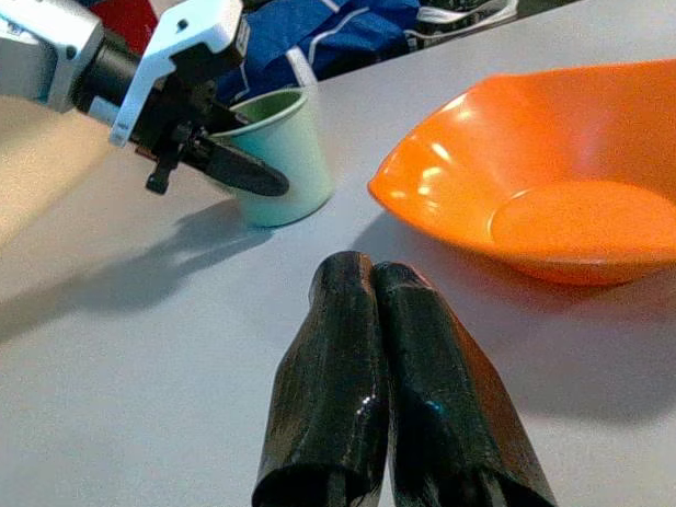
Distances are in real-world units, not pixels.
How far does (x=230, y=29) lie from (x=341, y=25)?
52.7cm

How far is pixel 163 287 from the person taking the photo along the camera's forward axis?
0.316 metres

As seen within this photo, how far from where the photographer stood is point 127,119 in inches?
9.60

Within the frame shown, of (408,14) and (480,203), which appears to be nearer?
(480,203)

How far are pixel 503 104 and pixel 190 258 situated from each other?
0.248 metres

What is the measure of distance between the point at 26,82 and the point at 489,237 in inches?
10.58

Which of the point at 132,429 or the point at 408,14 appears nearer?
the point at 132,429

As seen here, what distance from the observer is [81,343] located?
289mm

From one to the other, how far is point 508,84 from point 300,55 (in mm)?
465

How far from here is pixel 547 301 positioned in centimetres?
20.9

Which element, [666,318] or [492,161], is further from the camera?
[492,161]

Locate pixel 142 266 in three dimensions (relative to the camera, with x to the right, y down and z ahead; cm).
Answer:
(-15.5, 1.1, 35.0)

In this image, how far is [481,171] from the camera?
0.892 ft

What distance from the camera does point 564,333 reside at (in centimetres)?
19.3

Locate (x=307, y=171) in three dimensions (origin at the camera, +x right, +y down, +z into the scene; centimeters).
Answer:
(-2.2, -5.9, 31.9)

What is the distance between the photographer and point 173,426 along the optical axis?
0.690 ft

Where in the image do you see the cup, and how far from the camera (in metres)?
(278,153), 0.300 metres

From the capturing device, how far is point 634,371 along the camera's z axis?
6.71 inches
